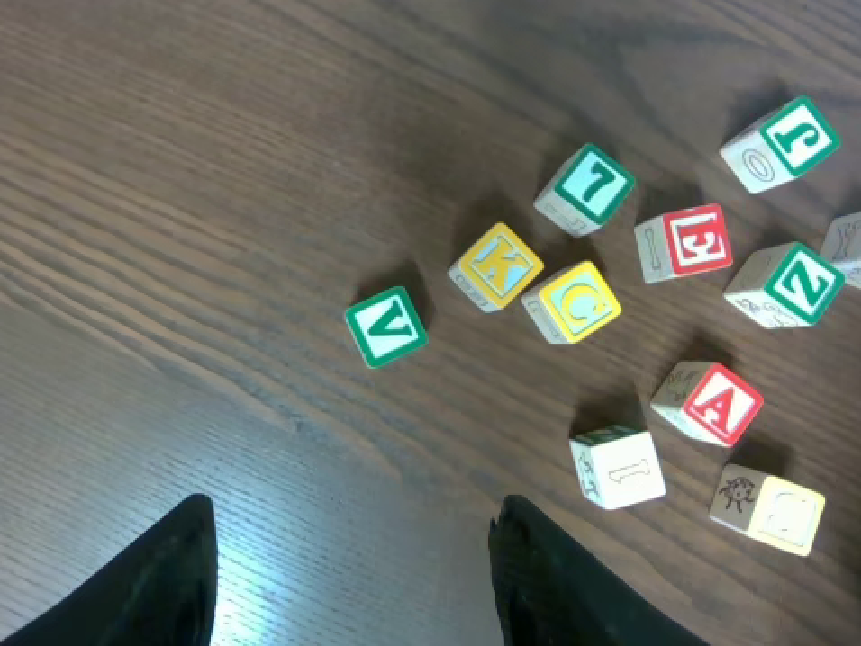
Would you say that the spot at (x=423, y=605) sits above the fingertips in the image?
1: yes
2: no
2
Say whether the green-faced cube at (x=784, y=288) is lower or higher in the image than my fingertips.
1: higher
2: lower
1
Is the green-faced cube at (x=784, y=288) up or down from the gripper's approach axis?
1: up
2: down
2
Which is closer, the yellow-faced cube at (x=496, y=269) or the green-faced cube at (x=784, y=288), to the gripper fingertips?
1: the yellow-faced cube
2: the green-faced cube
1
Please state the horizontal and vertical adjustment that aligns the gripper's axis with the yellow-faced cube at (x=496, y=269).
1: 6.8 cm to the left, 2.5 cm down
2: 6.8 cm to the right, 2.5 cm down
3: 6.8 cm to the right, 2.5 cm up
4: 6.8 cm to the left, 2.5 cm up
2
